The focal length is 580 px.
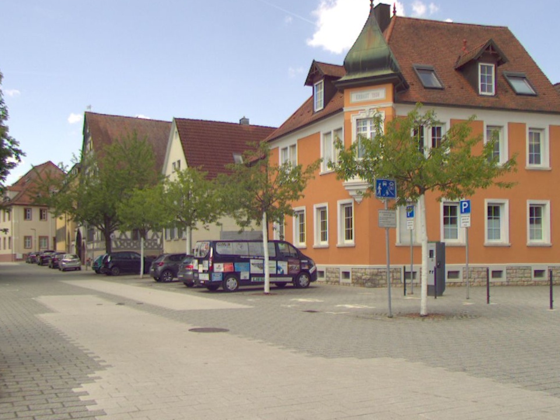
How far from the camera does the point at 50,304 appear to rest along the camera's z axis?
53.0 feet

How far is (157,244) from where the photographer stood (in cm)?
5366

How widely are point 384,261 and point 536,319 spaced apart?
11646 mm

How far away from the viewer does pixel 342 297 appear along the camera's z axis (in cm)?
1916

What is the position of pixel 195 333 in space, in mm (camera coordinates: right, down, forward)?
(-1495, 2110, 10049)

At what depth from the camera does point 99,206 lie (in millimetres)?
39156

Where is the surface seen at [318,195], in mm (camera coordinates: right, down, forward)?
(1780, -629, 27841)

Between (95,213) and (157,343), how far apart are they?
111ft

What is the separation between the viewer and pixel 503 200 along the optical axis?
26382 millimetres

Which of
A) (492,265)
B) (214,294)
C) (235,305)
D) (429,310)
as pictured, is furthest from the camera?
(492,265)

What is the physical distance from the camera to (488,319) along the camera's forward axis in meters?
12.8

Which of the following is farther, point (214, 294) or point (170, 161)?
point (170, 161)

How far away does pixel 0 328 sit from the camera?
1056 centimetres

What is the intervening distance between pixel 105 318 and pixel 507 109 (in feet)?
67.6

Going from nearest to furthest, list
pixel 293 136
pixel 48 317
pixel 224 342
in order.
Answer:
pixel 224 342
pixel 48 317
pixel 293 136

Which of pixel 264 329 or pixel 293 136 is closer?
pixel 264 329

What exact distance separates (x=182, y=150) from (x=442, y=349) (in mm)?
38418

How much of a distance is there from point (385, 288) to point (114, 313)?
12.1 metres

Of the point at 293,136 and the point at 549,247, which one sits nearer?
the point at 549,247

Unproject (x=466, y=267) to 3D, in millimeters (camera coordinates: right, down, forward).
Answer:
(8010, 2422, 25504)

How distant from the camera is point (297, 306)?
53.2ft

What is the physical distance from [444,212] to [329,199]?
5.02 meters

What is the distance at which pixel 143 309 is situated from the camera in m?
15.1
